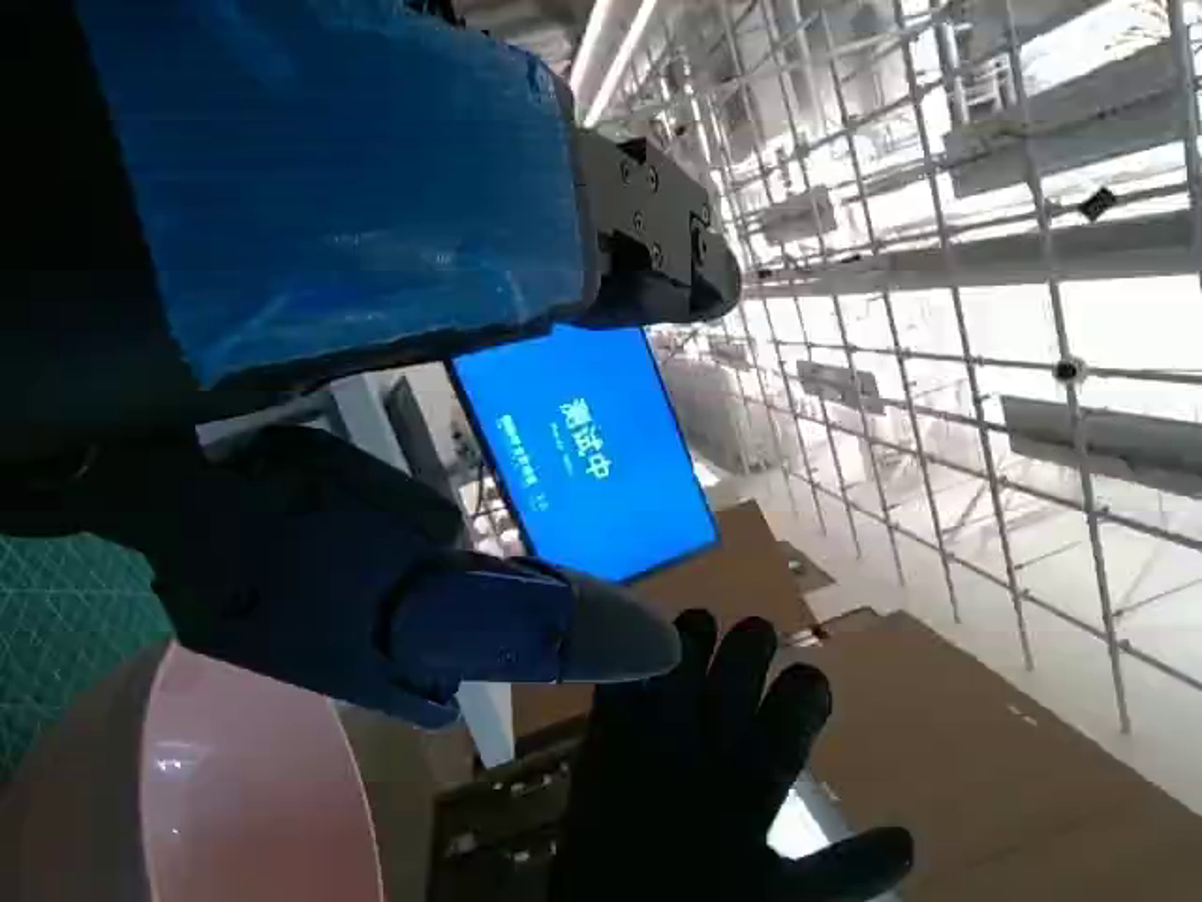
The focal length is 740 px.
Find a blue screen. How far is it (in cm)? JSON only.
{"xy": [588, 451], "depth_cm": 130.3}
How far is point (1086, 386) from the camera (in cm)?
277.4
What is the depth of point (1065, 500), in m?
3.117
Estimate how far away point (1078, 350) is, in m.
2.748
